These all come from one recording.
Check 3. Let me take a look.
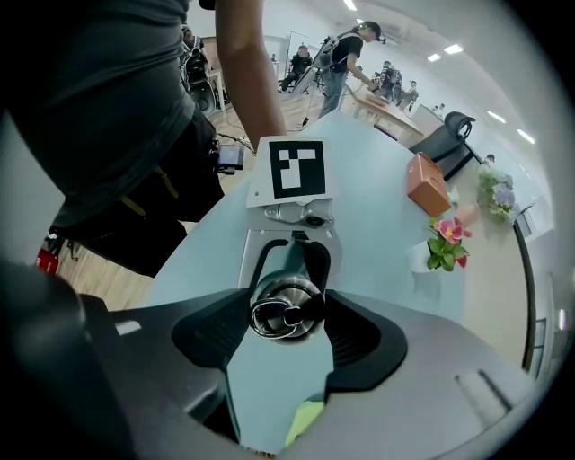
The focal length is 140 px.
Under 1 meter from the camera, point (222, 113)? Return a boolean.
false

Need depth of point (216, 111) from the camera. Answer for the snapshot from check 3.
1.692 meters

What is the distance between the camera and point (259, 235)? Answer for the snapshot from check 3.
0.145 meters

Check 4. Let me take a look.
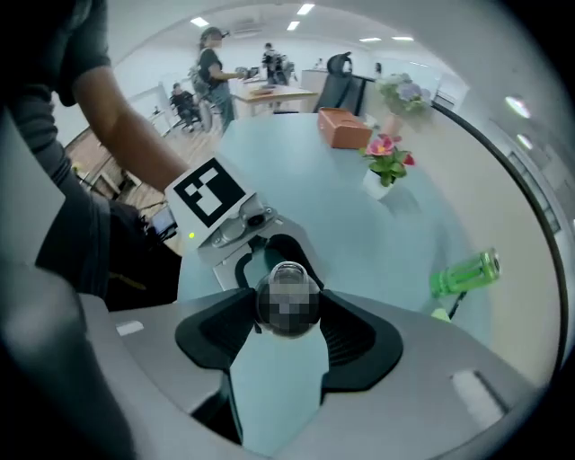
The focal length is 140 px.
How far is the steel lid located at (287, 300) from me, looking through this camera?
0.073 meters

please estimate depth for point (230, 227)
0.132 meters

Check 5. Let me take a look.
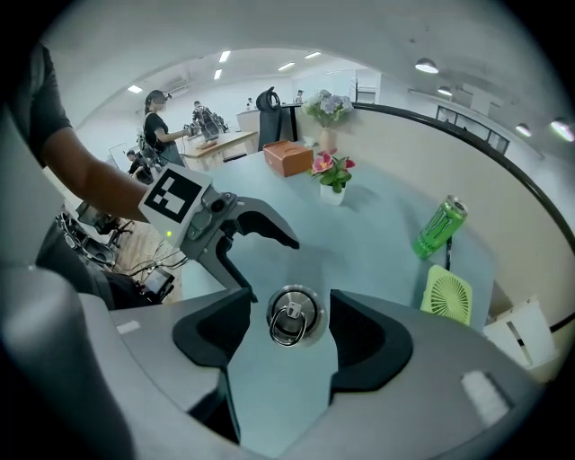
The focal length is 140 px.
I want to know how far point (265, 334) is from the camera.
0.199 meters

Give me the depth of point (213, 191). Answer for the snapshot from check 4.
0.113 meters

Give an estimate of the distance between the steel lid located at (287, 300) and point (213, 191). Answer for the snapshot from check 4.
0.109 meters

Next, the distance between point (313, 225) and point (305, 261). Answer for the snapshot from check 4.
0.134 meters

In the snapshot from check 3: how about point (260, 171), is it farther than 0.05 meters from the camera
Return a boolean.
true

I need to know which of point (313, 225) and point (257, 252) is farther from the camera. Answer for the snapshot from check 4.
point (313, 225)

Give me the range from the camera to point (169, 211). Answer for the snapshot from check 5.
0.120 meters

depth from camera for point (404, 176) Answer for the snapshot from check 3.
0.429 meters

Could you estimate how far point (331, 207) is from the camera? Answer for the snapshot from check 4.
0.315 meters

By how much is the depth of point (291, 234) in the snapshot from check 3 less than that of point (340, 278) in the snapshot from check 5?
0.107 meters

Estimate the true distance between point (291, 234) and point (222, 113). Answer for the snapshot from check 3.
2.600 meters

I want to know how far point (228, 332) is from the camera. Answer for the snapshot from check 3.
0.049 meters

